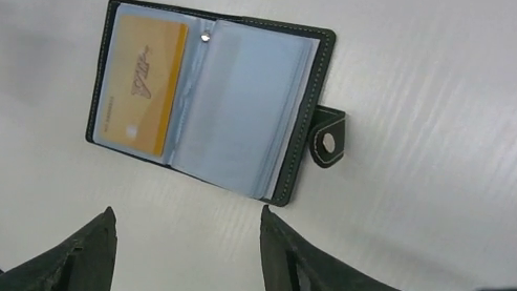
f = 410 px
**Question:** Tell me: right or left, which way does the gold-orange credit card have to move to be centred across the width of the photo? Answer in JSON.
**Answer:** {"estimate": "right"}

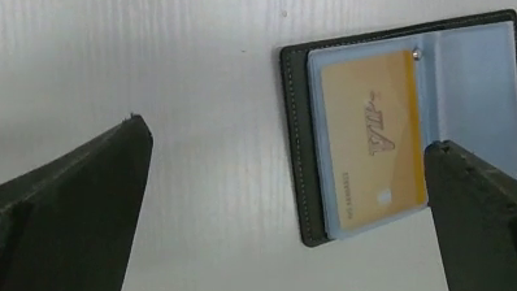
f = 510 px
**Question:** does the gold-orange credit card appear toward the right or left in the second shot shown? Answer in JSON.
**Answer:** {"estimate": "right"}

